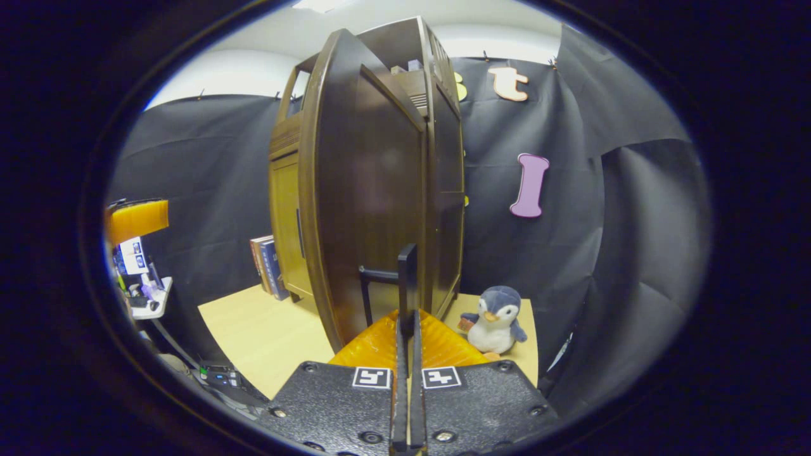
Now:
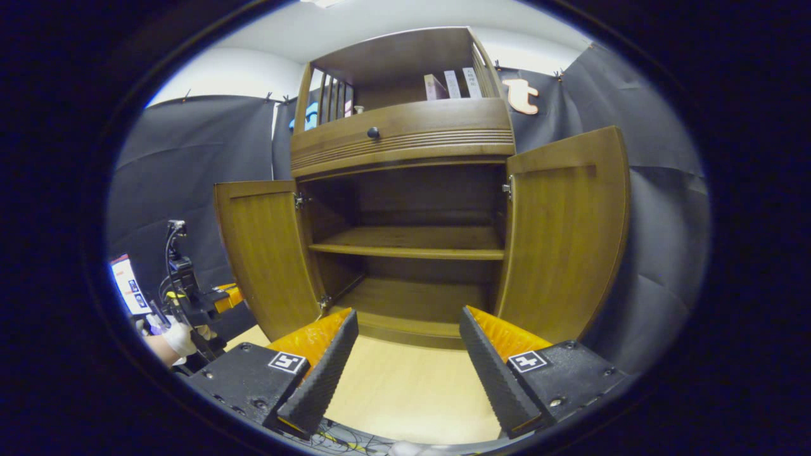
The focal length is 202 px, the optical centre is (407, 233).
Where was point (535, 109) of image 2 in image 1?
[524, 95]
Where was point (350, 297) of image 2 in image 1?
hidden
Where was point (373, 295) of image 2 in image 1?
hidden
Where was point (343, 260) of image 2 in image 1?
hidden
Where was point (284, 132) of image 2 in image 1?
hidden
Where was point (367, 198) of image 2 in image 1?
hidden
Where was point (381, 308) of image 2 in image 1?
hidden
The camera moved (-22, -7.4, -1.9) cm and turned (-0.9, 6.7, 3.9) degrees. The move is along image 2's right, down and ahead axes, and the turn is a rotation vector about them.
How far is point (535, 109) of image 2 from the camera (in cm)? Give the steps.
Same point in image 1: (524, 95)
Lens distortion: too large to triangulate
Depth by eye ≈ 69.9 cm
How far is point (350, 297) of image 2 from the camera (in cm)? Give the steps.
Same point in image 1: hidden, so can't triangulate
Depth by eye ≈ 75.5 cm
